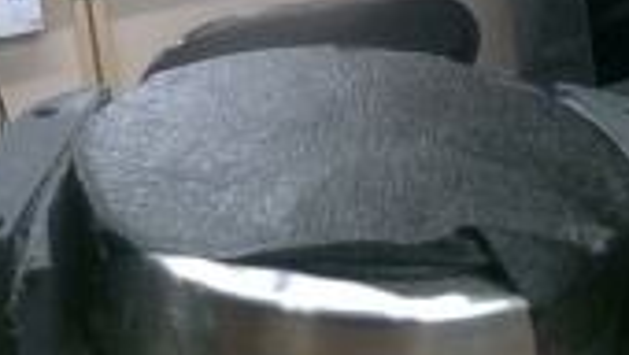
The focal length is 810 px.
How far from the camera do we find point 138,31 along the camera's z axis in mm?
1513

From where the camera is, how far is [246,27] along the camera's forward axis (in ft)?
2.812

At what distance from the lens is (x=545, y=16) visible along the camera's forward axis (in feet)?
4.915

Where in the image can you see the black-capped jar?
[357, 260]

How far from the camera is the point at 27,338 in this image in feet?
0.235

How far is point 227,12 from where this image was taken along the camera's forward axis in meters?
1.585

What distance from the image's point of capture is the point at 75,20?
56.44 inches

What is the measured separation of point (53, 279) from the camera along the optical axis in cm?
7.5

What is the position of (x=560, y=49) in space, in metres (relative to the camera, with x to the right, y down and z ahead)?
(0.458, -0.242, 1.525)

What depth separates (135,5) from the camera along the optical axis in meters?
1.488
